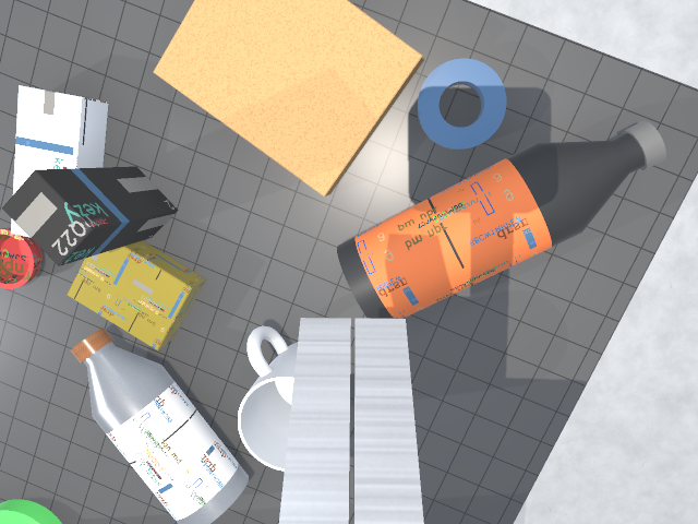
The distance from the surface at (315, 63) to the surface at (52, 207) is 20 cm.
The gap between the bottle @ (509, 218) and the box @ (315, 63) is 4 cm.
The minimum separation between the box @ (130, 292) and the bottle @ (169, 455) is 1 cm.
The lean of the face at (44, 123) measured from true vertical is 90°.
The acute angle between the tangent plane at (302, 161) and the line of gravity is 90°.
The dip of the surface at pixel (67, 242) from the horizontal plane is 0°.
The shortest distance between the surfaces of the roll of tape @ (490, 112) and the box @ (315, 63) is 1 cm.
